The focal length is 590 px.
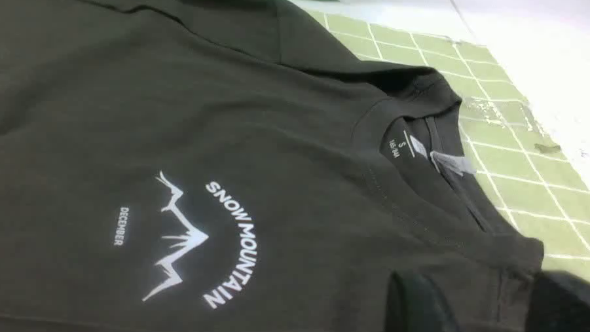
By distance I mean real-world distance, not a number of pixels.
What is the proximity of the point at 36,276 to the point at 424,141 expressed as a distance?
0.996 ft

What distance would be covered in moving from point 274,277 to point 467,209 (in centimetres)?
16.1

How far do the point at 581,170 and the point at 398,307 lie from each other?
1.488ft

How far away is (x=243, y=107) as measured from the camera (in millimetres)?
434

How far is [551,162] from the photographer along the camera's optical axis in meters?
0.494

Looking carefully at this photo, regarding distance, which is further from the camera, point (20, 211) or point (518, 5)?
point (518, 5)

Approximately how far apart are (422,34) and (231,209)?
393 millimetres

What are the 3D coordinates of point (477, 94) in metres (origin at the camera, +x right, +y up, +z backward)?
(0.170, 0.067, -0.564)

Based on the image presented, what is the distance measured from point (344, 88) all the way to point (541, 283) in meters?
0.396

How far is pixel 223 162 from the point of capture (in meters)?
0.374

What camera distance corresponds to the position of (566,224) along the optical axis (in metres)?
0.426

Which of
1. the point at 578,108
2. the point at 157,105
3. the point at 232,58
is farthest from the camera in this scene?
the point at 578,108

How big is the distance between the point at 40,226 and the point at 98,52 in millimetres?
187

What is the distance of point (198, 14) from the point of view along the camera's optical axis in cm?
52.3

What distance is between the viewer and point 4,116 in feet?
1.137

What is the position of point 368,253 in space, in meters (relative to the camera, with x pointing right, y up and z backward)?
(0.042, -0.050, -0.344)

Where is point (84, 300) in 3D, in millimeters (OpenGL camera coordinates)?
(-95, -60, -264)

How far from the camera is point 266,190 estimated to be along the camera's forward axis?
0.365 meters

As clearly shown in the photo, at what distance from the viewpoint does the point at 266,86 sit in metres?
0.470

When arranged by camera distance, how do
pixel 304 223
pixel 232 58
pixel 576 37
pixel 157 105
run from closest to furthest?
pixel 304 223 < pixel 157 105 < pixel 232 58 < pixel 576 37

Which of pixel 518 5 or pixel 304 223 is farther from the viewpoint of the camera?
pixel 518 5

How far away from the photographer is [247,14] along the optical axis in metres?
0.541

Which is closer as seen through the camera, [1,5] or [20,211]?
[20,211]
